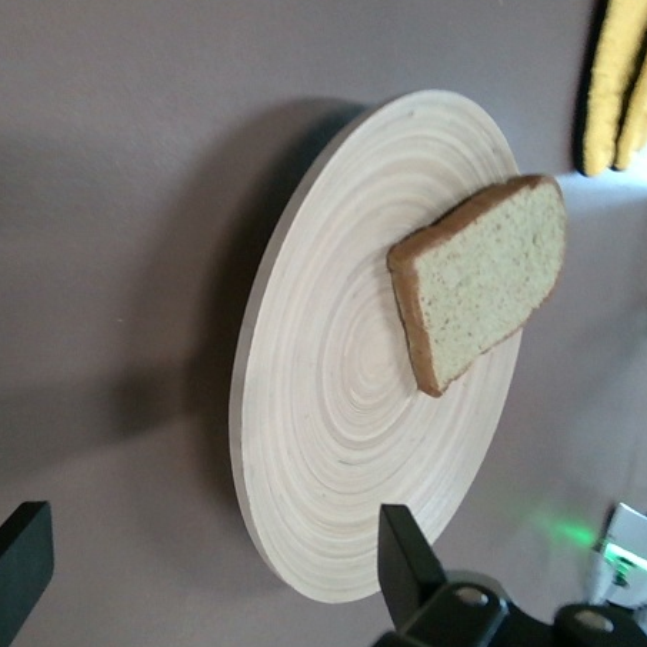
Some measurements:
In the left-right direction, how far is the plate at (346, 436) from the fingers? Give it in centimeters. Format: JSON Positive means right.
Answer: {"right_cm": 7}
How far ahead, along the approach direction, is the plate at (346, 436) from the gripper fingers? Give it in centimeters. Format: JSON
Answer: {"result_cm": 18}
